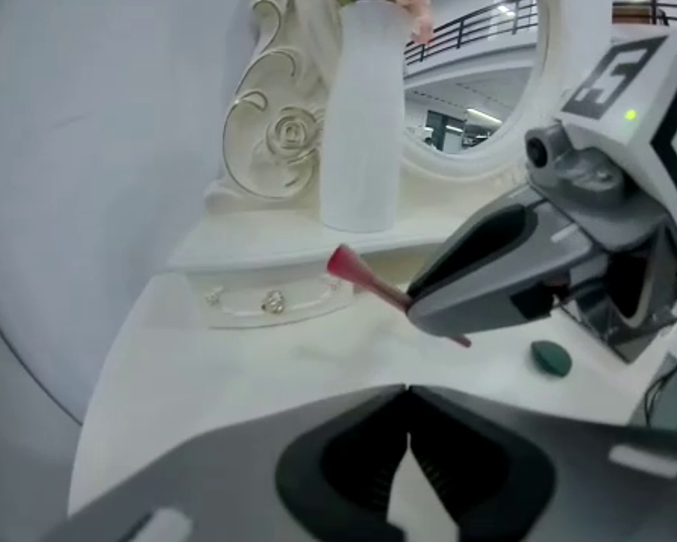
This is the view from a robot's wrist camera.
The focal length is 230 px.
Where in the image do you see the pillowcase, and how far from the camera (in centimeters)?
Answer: This photo doesn't show any pillowcase.
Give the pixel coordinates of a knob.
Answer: (273, 302)
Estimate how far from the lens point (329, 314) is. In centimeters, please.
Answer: About 27.3 centimeters
